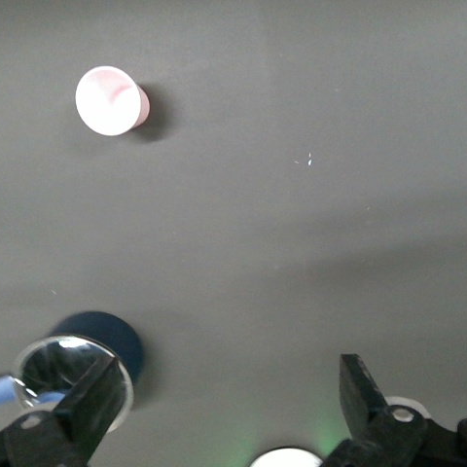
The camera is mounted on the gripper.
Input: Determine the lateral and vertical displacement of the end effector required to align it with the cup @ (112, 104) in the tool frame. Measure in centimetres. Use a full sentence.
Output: In the tool frame, pointing the fingers straight at the cup @ (112, 104) calls for a shift of 17.9 cm left and 20.8 cm up.
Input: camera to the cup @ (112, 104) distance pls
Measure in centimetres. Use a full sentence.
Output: The camera is separated from the cup @ (112, 104) by 49.4 cm.
